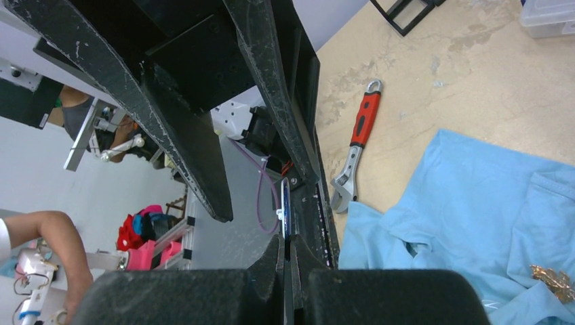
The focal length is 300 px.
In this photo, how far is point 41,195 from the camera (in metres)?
2.36

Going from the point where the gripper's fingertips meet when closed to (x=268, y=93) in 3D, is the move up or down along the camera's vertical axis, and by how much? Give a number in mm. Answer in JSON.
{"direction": "up", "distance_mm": 66}

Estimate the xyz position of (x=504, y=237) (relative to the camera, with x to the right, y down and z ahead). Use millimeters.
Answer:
(234, 79, 321)

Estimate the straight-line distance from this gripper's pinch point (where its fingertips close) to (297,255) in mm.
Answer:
43

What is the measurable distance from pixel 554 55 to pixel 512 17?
0.09 metres

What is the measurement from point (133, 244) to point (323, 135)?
1045 millimetres

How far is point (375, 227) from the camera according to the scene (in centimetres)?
44.2

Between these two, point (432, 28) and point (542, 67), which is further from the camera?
point (432, 28)

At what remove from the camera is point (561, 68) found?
33.9 centimetres

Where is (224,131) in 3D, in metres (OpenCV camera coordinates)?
(-0.128, -0.065, 0.549)

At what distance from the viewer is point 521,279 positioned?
0.28 metres

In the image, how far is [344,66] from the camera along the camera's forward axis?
650 millimetres

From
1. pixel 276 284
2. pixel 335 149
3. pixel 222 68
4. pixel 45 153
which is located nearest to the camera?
pixel 276 284

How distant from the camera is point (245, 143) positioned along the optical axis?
57.2 centimetres

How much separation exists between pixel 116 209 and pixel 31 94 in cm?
188.4

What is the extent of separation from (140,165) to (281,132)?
330.0 cm

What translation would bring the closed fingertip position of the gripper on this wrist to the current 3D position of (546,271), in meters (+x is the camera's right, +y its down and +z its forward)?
(0.234, 0.060, 0.119)

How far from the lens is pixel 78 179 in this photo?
2.59m

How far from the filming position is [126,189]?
282.2cm

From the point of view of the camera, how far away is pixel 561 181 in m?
0.30

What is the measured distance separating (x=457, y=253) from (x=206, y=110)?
326mm

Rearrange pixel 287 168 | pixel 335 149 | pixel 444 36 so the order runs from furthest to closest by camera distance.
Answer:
pixel 287 168 > pixel 335 149 > pixel 444 36

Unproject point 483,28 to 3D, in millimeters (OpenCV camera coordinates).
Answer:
(281, -204, 428)

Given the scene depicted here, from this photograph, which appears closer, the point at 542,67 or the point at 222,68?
the point at 222,68

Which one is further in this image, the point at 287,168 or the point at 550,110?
the point at 287,168

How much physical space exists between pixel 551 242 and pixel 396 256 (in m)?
0.16

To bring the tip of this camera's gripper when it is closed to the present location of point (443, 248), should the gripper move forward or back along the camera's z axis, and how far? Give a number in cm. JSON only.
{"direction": "forward", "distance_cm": 21.0}
